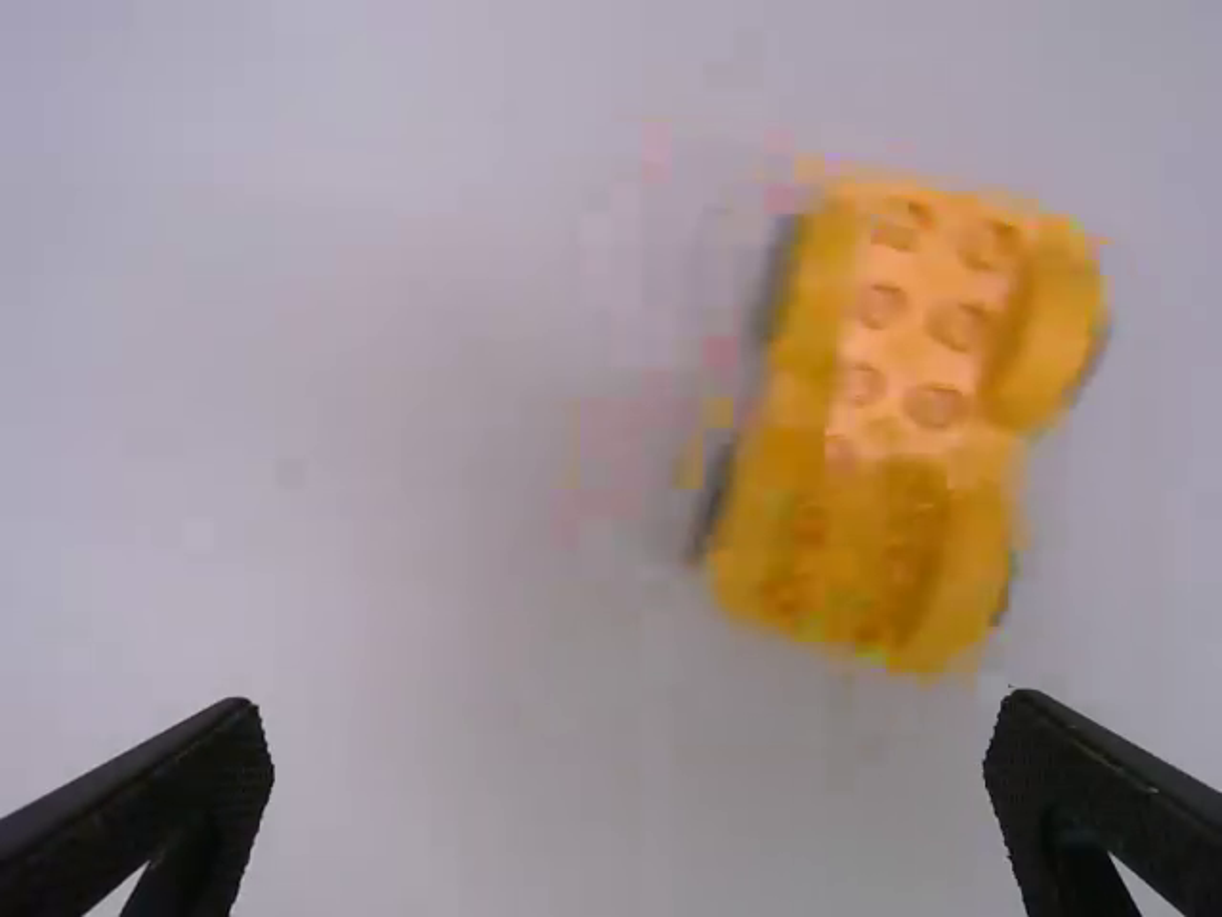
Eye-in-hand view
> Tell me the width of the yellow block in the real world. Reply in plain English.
Something like 4.7 cm.
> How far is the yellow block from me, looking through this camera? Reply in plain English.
12.7 cm, roughly.
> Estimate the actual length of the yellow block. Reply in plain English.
My estimate is 8.2 cm.
